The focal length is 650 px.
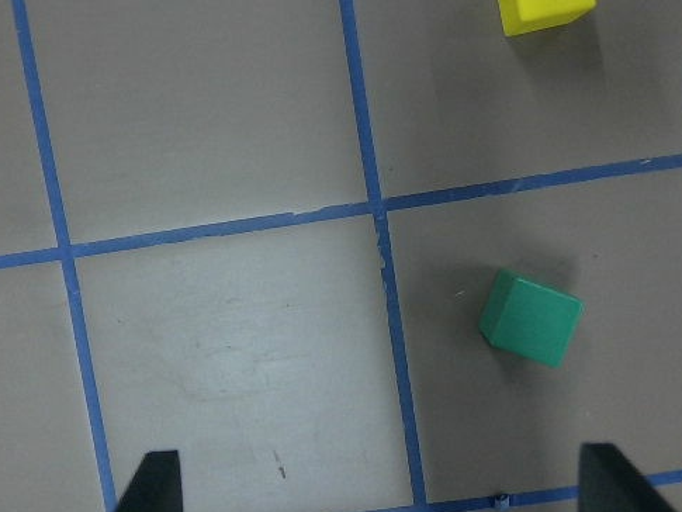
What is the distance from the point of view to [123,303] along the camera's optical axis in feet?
1.640

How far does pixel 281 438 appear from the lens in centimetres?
51.4

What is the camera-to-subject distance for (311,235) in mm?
490

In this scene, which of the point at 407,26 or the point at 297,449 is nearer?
the point at 407,26

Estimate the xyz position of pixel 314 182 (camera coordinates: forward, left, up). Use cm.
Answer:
(48.4, 2.0, 5.5)

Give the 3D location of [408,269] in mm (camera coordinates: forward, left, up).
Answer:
(493, -51, -10)

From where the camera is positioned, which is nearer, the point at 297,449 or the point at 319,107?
the point at 319,107

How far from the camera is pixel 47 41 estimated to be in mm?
472

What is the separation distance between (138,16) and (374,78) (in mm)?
180

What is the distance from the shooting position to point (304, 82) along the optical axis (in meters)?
0.474

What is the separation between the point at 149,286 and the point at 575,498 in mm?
368

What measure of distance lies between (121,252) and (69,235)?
1.65 inches

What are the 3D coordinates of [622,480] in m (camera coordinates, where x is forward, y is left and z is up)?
(0.130, -0.055, -0.043)

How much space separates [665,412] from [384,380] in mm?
215

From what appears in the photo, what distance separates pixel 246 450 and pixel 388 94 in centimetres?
29.5

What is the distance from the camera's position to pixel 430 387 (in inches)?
19.94

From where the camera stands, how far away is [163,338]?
50.4cm

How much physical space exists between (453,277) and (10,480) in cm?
38.6

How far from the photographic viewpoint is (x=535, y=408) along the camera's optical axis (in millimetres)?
508

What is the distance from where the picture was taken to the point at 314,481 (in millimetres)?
519

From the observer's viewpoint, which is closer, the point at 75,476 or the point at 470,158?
the point at 470,158
